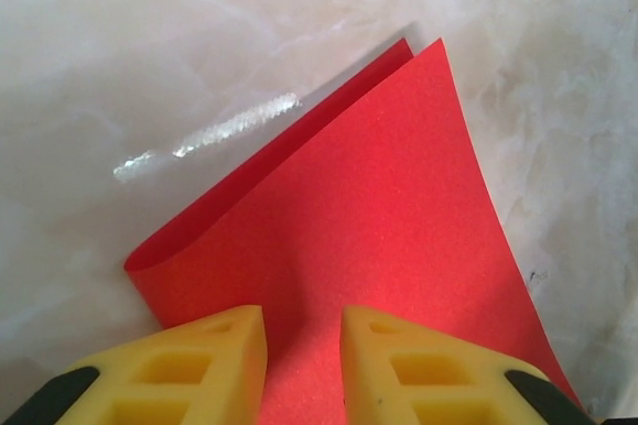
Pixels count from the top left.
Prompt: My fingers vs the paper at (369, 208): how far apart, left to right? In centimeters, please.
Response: 1.8 right

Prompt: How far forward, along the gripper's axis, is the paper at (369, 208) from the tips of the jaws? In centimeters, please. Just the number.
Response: 2.7

